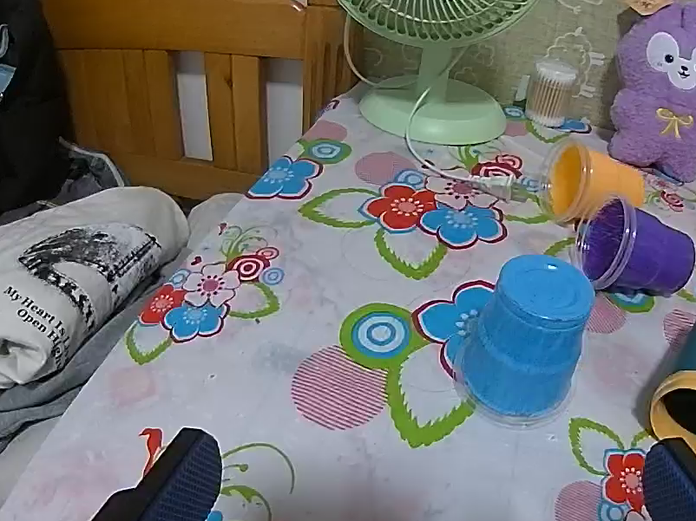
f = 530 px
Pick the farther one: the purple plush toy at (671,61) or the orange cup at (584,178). The purple plush toy, it's more distant.
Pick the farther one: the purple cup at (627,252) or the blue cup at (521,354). The purple cup, it's more distant.
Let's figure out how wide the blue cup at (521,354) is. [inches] Something like 2.3 inches.
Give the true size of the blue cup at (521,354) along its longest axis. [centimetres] 9.6 centimetres or so.
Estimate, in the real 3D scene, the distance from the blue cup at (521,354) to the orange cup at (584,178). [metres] Roughly 0.213 metres.
